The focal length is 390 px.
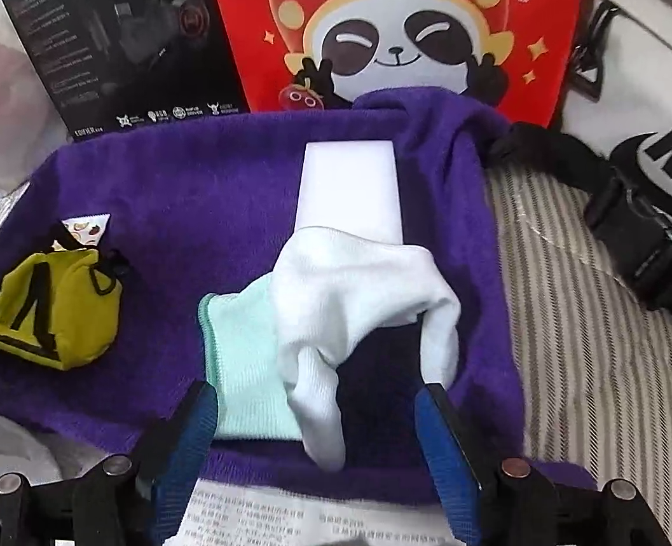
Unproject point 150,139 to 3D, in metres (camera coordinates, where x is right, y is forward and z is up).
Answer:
(-0.134, 0.251, 0.099)

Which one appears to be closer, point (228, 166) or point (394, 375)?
point (394, 375)

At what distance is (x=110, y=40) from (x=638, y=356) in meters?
0.42

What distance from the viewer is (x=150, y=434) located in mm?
80

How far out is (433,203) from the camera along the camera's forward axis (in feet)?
0.71

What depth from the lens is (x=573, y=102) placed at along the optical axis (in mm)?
209

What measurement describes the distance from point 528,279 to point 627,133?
0.377 feet

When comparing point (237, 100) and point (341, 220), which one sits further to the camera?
point (237, 100)

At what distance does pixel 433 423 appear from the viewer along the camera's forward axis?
96 mm

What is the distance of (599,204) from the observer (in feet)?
0.64

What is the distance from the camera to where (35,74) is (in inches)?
10.58

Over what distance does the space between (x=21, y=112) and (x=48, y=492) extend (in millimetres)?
387

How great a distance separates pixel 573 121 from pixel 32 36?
1.452 feet

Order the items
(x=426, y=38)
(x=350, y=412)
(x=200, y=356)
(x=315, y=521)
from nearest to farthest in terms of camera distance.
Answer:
(x=315, y=521) → (x=350, y=412) → (x=200, y=356) → (x=426, y=38)

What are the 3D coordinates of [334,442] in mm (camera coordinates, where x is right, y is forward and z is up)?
(0, 124, -57)

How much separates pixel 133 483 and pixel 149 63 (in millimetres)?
305

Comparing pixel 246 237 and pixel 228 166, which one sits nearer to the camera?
pixel 246 237

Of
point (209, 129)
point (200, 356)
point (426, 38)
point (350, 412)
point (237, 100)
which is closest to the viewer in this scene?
point (350, 412)

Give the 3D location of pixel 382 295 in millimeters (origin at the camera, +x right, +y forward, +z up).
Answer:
(16, 131, -8)

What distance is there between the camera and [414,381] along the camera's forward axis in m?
0.16

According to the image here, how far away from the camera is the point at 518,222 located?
0.22m

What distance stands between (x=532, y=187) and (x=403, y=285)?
6.33 inches

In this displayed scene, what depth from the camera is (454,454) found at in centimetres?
8.1
